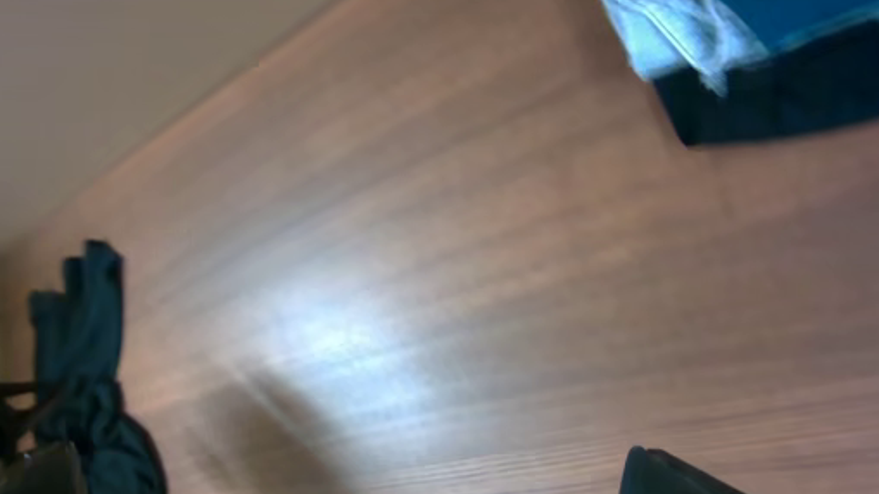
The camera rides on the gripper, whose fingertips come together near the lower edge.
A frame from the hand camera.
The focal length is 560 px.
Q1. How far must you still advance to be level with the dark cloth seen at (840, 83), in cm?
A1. 31.1

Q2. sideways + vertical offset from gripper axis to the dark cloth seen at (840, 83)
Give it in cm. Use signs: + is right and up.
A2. 31.0, 2.9

